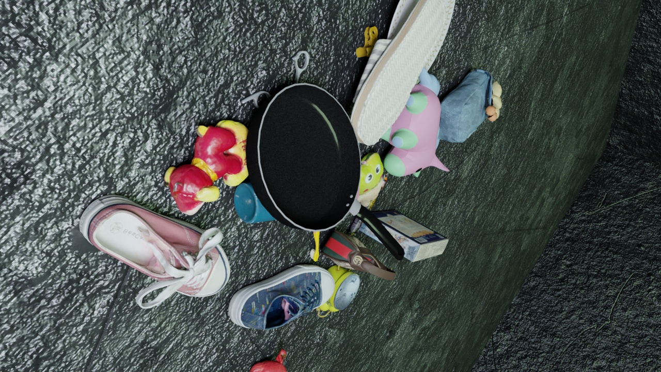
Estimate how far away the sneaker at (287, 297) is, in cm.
82.7
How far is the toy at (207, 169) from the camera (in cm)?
59.6
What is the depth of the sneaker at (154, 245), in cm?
59.0
